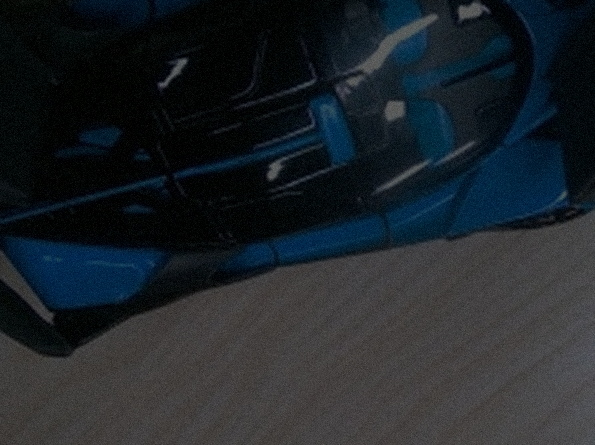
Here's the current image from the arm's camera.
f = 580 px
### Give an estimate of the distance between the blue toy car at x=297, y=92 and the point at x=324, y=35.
Around 10 millimetres, point to point.

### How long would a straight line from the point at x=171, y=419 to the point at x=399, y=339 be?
Roughly 86 millimetres.

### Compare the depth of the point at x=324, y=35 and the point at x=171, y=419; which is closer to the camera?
The point at x=324, y=35.

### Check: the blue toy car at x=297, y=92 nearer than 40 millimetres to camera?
No

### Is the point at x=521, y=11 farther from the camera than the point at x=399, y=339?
No

